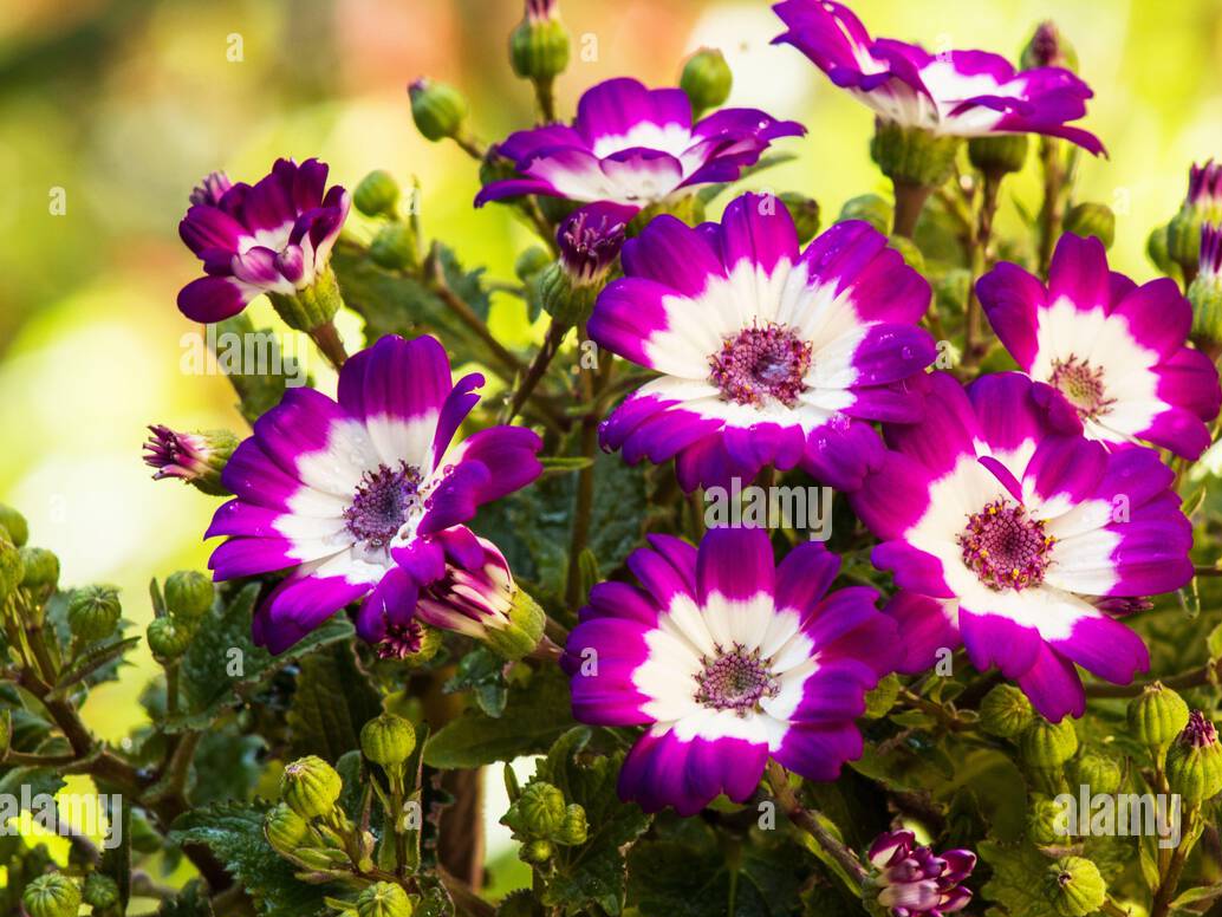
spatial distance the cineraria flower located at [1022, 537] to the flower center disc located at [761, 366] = 0.04 meters
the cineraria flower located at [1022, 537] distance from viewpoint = 0.38 meters
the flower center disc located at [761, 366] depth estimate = 0.38 meters
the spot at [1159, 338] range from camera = 0.39 meters
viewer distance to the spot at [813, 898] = 0.39 meters
